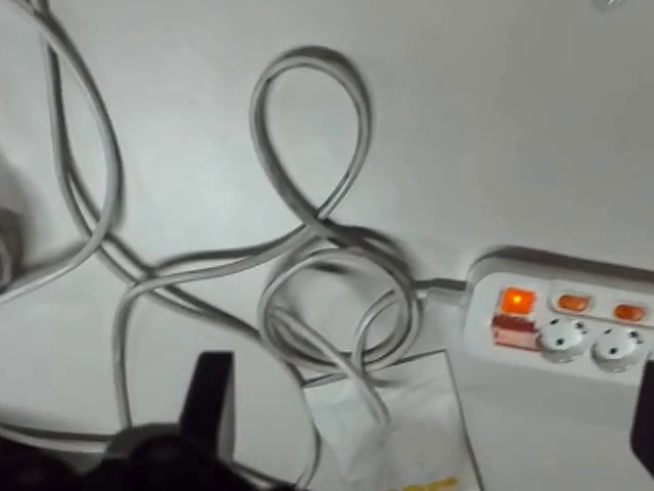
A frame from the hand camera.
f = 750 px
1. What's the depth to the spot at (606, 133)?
57 cm
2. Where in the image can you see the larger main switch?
(518, 300)
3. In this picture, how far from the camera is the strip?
58 cm
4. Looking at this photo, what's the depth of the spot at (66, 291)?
63 cm
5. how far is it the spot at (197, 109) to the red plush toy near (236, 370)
I don't see a red plush toy.
